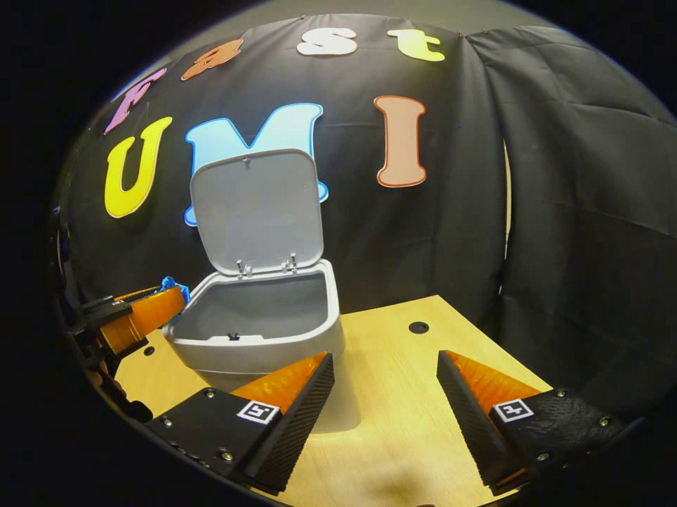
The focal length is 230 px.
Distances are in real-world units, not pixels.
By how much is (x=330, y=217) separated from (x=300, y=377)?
1.473 feet

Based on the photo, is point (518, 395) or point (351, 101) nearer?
point (518, 395)

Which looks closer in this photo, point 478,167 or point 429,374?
point 429,374

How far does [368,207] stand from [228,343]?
1.517ft

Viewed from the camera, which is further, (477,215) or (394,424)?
(477,215)

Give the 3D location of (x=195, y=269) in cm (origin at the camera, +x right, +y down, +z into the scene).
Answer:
(-35.5, 3.2, 49.0)

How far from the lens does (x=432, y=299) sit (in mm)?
700

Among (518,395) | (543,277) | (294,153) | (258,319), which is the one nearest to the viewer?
(518,395)

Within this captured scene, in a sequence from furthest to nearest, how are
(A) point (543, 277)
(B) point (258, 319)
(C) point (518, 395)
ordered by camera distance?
(A) point (543, 277) > (B) point (258, 319) > (C) point (518, 395)

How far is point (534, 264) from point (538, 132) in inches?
17.80

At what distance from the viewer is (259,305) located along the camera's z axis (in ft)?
1.101

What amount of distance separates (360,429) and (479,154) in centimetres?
80.1

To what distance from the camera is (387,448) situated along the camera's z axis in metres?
0.228

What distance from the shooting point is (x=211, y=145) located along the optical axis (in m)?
0.389

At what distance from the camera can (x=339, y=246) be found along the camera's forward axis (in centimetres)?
56.0

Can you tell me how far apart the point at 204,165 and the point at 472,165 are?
0.641 meters

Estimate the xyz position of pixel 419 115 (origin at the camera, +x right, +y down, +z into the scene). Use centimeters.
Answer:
(18.3, -40.7, 46.9)

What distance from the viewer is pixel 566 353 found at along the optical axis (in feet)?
1.327

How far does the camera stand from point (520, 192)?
0.497 m

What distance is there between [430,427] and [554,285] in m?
0.576

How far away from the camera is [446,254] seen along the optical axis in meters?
0.640

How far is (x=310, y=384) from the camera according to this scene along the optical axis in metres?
0.096

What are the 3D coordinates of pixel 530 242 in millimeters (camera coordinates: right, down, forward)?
(549, -54, 506)
